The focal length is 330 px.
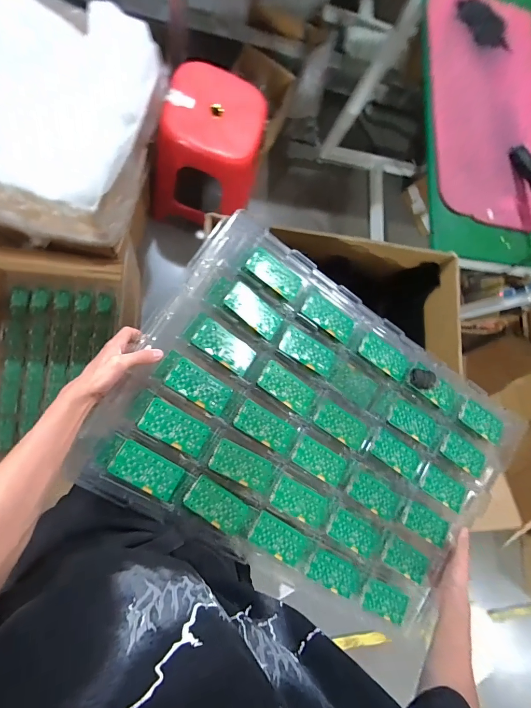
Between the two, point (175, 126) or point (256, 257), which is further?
point (175, 126)

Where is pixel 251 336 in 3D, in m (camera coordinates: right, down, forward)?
(-0.023, -0.027, 0.529)

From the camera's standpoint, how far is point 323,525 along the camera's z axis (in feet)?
1.791

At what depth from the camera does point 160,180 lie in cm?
117.6

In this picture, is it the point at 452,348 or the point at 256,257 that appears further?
the point at 452,348

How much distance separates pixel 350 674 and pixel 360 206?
1689mm

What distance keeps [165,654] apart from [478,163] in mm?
1153

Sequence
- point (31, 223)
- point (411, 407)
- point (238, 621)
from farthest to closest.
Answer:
point (31, 223) → point (411, 407) → point (238, 621)

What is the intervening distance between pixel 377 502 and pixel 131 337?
1.594 feet

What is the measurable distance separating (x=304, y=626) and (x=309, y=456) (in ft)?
0.781

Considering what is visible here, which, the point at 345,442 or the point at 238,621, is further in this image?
the point at 345,442

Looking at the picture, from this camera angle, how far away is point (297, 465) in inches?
20.99

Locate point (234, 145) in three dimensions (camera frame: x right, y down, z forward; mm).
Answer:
(-101, -669, 1074)

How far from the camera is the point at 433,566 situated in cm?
58.7

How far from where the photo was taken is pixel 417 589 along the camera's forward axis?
58.0 centimetres

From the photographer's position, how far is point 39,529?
445 millimetres

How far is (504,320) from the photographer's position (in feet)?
4.894

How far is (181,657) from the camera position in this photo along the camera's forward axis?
0.211 meters

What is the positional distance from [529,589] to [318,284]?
1826 mm

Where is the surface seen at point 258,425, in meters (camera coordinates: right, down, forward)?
(-0.011, 0.111, 0.521)

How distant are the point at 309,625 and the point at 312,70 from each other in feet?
5.442

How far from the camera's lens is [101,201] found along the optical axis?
2.754 ft

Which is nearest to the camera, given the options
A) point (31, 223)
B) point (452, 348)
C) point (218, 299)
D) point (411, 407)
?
point (218, 299)
